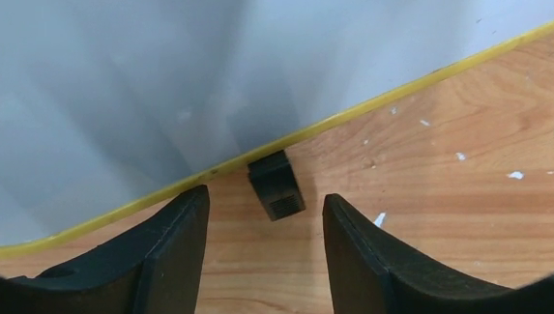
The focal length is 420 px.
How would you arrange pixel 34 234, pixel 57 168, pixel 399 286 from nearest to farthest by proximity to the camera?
pixel 399 286
pixel 57 168
pixel 34 234

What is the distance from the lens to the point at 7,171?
0.284ft

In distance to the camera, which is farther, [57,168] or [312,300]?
[312,300]

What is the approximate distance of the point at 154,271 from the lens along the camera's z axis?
0.08 meters

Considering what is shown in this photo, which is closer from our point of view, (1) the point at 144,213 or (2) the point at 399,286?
(2) the point at 399,286

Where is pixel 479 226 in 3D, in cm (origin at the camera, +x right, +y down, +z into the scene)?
(8.4, 2.9, 17.6)

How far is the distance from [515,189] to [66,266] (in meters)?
0.17

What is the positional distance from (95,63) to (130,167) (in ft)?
0.14

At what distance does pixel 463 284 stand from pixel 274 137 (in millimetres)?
69

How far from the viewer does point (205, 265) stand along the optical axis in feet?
0.54

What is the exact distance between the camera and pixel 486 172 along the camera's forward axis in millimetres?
173

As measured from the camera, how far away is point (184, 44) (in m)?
0.08

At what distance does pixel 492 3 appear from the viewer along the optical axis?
4.36 inches

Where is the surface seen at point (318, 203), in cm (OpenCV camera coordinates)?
(1.6, 1.8, 16.6)

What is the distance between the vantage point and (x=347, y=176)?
0.542 feet

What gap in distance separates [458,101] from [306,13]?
4.19 inches

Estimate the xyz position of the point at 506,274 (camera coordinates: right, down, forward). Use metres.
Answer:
(0.098, 0.051, 0.181)

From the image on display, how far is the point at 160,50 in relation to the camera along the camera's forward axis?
0.247 feet

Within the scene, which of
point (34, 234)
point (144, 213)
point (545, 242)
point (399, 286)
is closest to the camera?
point (399, 286)

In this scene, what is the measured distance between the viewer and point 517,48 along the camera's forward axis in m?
0.17

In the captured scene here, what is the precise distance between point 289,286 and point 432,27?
0.11 m

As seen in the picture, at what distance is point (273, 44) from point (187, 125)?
1.16 inches

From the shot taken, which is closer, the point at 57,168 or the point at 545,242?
the point at 57,168
